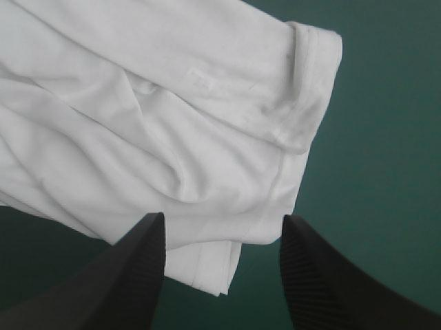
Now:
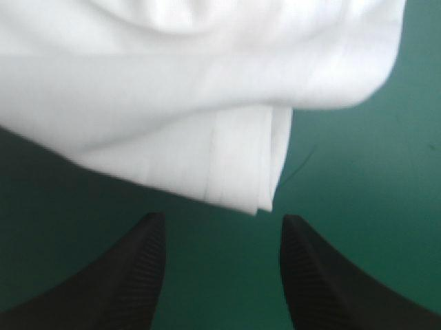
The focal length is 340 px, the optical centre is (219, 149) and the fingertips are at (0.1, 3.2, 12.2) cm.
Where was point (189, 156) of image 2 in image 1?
[187, 260]
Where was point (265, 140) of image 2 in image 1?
[227, 255]
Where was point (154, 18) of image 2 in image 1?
[180, 196]
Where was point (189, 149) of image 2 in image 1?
[188, 256]
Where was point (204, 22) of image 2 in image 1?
[203, 199]
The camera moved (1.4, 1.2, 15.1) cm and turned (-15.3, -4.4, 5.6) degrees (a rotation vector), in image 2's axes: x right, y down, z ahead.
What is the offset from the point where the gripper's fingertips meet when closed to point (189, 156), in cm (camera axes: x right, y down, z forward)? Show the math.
Match in image 1: (187, 260)
Lens distortion: small
With the camera's turn undone = (187, 260) rotated by (15.3, 4.4, -5.6) degrees = (220, 167)
Disparity in x = 220 - 189 = 31 px
Pixels from centre = 220 - 219 = 1 px
Depth = (focal length * move right - pixels from centre * move ahead) / disparity = (340 * 1.4 - 1 * 15.1) / 31 = (476 - 15.1) / 31 = 460.9 / 31 = 14.9 cm
Right of the camera = (x - centre x) * depth / focal length = (189 - 219) * 14.9 / 340 = -1.3 cm
Down from the camera = (y - centre y) * depth / focal length = (156 - 149) * 14.9 / 340 = 0.3 cm
From the fingertips = (right, down, depth) - fingertips = (-1.3, 0.3, 14.9) - (0.1, 3.2, 12.2) = (-1.4, -2.9, 2.7) cm
If I closed now, would that point be between the fingertips? no
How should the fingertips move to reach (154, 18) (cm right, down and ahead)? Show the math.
Match in image 1: (180, 196)
Lens distortion: small
With the camera's turn undone = (180, 196) rotated by (15.3, 4.4, -5.6) degrees = (207, 107)
Disparity in y = 107 - 18 = 89 px
Pixels from centre = 107 - 149 = -42 px
Depth = (focal length * move down - pixels from centre * move ahead) / disparity = (340 * 1.2 - (-42) * 15.1) / 89 = (408 - (-634.2)) / 89 = 1042.2 / 89 = 11.7 cm
Right of the camera = (x - centre x) * depth / focal length = (154 - 219) * 11.7 / 340 = -2.2 cm
Down from the camera = (y - centre y) * depth / focal length = (18 - 149) * 11.7 / 340 = -4.5 cm
From the fingertips = (right, down, depth) - fingertips = (-2.2, -4.5, 11.7) - (0.1, 3.2, 12.2) = (-2.3, -7.7, -0.5) cm
If I closed now, would that point be between the fingertips? no
